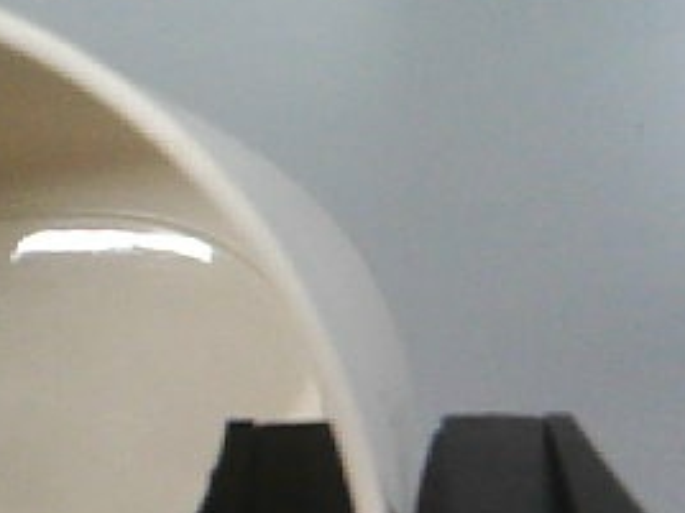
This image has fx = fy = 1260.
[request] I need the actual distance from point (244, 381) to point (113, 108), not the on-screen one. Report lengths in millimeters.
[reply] around 53 millimeters
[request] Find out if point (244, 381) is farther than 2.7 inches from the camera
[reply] yes
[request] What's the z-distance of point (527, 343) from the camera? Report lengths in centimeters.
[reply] around 127.3 centimeters
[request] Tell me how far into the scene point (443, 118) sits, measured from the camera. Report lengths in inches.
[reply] around 58.6 inches
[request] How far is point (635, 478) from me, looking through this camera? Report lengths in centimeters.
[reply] around 116.3 centimeters
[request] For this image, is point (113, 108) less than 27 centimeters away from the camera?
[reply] yes
